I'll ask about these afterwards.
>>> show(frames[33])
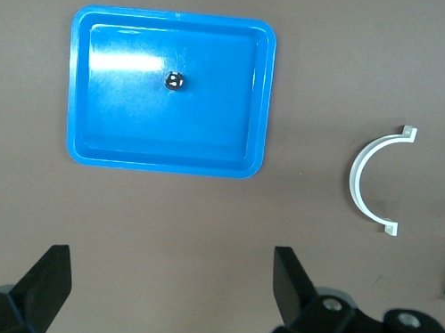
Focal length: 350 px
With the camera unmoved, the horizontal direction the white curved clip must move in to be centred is left.
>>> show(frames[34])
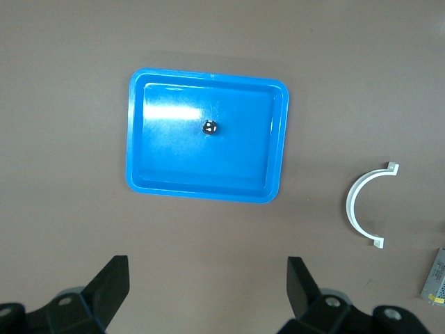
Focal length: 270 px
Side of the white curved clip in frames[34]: right.
